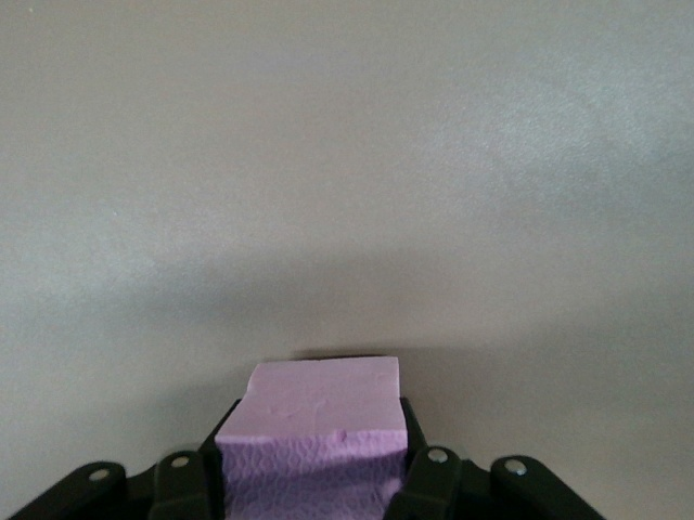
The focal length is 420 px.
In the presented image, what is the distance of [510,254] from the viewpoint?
17.9 cm

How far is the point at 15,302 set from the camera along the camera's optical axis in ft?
0.696

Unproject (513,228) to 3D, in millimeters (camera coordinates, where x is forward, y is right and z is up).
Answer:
(178, 70, 14)

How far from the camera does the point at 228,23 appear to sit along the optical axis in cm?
18.5

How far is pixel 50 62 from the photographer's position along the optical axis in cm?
19.7

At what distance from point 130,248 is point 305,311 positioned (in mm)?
90

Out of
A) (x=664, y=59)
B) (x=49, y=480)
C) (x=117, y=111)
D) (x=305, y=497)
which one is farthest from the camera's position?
(x=49, y=480)

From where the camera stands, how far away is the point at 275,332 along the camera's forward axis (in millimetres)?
196

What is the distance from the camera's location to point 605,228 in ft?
0.569

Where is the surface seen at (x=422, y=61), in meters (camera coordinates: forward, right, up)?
(0.176, 0.031, 0.085)

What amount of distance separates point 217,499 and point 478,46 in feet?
0.624

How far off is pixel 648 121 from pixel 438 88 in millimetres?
85

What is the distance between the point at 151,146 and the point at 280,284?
0.089 metres

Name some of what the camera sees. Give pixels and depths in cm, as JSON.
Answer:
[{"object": "pink block", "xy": [315, 433], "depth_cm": 12.2}]

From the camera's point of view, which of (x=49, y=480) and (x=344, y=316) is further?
(x=49, y=480)

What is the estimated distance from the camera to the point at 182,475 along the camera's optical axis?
106 mm

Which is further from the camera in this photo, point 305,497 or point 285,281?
point 285,281

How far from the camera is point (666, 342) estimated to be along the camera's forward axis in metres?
0.174
